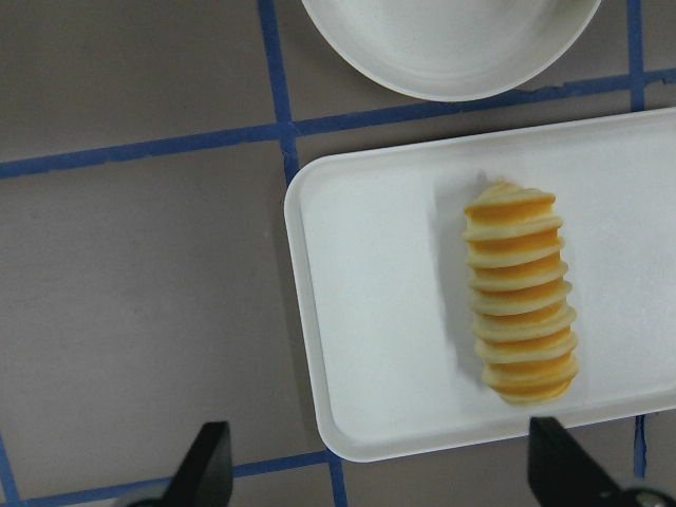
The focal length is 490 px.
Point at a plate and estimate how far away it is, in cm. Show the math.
Pixel: (376, 221)
Opposite edges: (476, 136), (518, 434)
Size in pixels = √((518 - 476)² + (434 - 136)²) = 301 px
Physical size ≈ 22.1 cm
Depth = focal length · physical size / size in pixels = 490 · 22.1 / 301 = 36.0 cm
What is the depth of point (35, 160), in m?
0.314
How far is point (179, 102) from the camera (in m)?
0.313
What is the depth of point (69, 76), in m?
0.305
